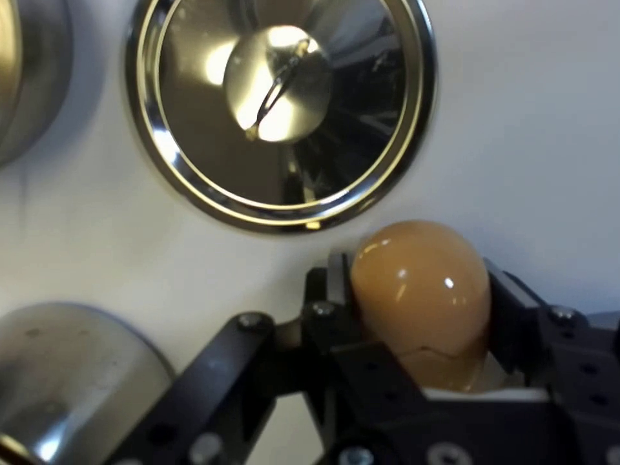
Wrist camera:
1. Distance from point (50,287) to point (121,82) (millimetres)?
Looks like 86 millimetres.
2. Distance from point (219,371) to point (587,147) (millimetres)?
Looks like 133 millimetres.
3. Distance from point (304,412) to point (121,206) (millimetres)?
Looks like 109 millimetres.
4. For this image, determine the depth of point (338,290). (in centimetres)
Point (338,290) sits about 14.0 centimetres away.
